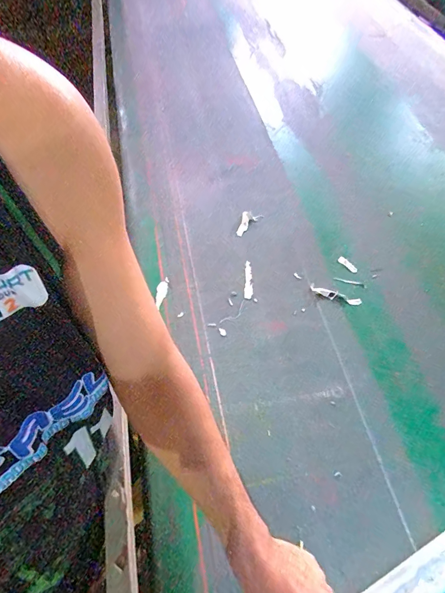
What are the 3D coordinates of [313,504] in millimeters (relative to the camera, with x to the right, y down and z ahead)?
(126, 288, 481)

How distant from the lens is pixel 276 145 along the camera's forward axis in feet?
2.86

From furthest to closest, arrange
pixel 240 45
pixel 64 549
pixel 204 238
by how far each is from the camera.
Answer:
pixel 240 45 → pixel 204 238 → pixel 64 549

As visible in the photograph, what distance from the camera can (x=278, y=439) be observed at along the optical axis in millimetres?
525

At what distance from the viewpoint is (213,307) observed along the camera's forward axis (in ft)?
2.08

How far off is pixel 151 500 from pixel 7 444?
0.27 m

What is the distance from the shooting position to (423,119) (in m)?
1.00

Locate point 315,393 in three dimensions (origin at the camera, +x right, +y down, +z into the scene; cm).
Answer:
(15.1, 15.7, 56.1)

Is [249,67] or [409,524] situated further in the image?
[249,67]

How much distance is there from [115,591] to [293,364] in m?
0.39

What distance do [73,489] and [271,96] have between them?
999 mm

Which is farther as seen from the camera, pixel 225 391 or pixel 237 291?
pixel 237 291

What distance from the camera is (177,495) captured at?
0.48 metres

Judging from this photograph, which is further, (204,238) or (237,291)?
(204,238)

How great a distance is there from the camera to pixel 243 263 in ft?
2.27

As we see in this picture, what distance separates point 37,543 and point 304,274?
1.849 ft

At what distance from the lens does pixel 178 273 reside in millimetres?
674

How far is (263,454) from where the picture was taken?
1.685 ft

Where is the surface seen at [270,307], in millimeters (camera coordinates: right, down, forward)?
(88, 20, 642)

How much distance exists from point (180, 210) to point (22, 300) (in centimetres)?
57.7

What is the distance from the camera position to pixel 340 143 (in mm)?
1139

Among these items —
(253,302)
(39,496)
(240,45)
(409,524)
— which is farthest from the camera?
(240,45)
